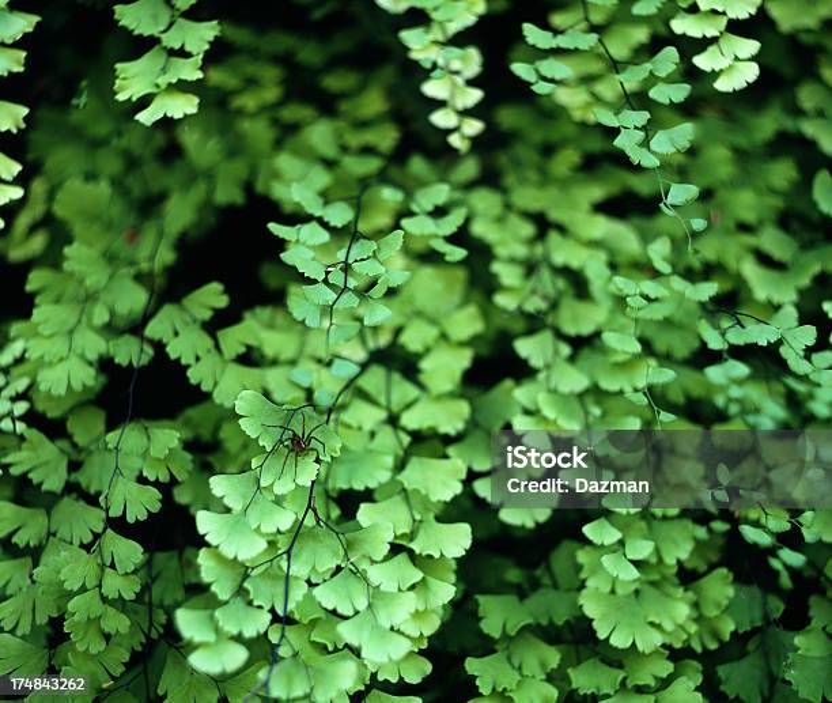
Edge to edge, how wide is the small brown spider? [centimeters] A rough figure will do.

2 centimetres

